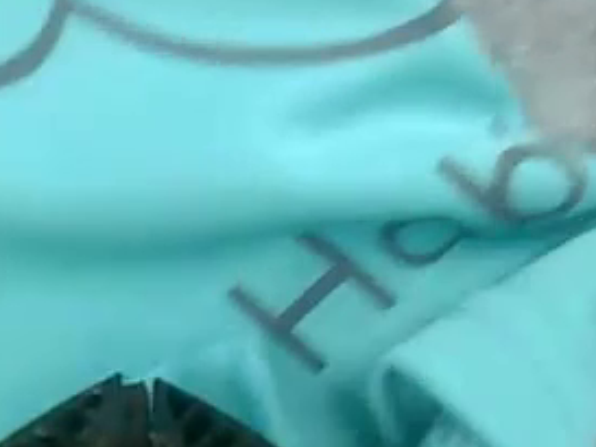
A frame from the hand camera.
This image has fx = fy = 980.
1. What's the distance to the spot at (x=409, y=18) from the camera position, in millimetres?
143 millimetres
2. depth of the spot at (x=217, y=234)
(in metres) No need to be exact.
0.14 metres
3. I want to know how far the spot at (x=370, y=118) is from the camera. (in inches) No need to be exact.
6 inches
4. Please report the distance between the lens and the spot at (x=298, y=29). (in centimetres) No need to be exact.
14 centimetres
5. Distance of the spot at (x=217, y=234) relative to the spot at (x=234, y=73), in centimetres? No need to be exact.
2 centimetres
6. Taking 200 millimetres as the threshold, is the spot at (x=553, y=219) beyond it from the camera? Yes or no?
No
